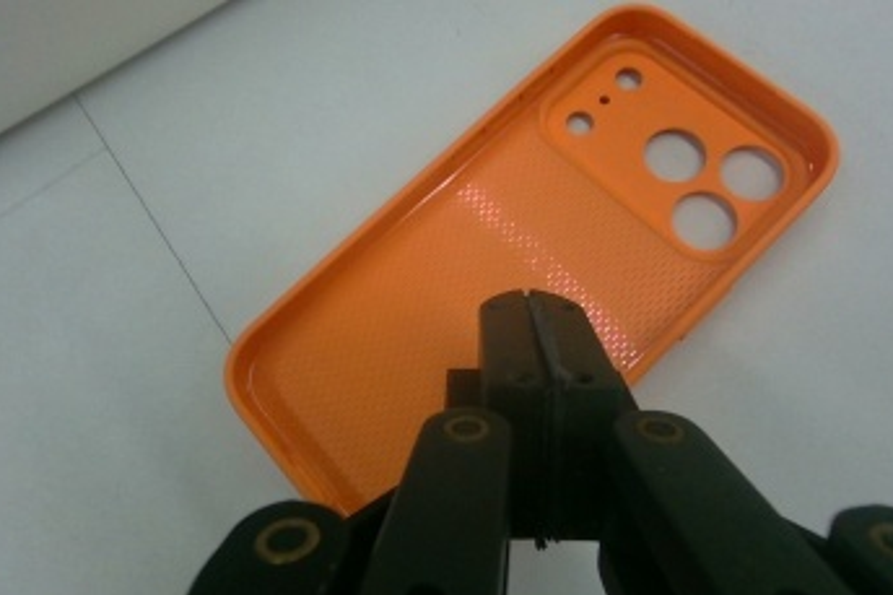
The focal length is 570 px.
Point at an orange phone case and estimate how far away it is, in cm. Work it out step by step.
Location: (538, 209)
Endpoints: (297, 483), (753, 73)
Span in the image = sqrt((753 - 297)^2 + (483 - 73)^2) = 613 px
Real span: about 16.0 cm
Depth = focal length * real span / span in the image = 570 * 16.0 / 613 = 14.9 cm
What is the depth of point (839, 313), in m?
0.138
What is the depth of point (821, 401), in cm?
13.2
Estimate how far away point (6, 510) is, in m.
0.140
